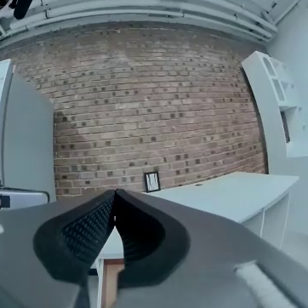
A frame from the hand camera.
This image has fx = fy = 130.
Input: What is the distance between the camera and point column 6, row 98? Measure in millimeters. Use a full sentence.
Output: By my estimate, point column 6, row 98 is 274mm from the camera.
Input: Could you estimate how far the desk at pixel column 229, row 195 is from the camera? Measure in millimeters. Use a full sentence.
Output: Measured from the camera, the desk at pixel column 229, row 195 is 778mm away.
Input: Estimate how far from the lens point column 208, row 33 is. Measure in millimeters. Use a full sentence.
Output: The photo places point column 208, row 33 at a depth of 1299mm.
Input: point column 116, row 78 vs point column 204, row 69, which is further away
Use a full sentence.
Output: Of point column 116, row 78 and point column 204, row 69, the one with the larger depth is point column 204, row 69.
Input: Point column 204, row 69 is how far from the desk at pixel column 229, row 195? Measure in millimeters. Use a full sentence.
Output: The real-world distance between the desk at pixel column 229, row 195 and point column 204, row 69 is approximately 1212mm.
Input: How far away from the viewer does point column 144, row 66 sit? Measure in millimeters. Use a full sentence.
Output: By my estimate, point column 144, row 66 is 1037mm from the camera.
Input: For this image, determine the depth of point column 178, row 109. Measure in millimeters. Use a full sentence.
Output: Point column 178, row 109 is at a depth of 1117mm.
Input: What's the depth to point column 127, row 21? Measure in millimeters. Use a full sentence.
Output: The photo places point column 127, row 21 at a depth of 1001mm.
